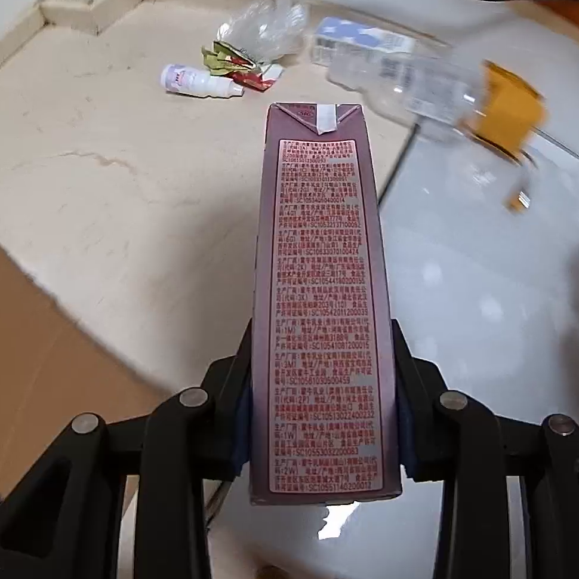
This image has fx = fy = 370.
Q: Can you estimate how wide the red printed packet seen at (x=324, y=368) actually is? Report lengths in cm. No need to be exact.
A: 3 cm
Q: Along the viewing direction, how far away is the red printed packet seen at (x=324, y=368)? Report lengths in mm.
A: 79 mm
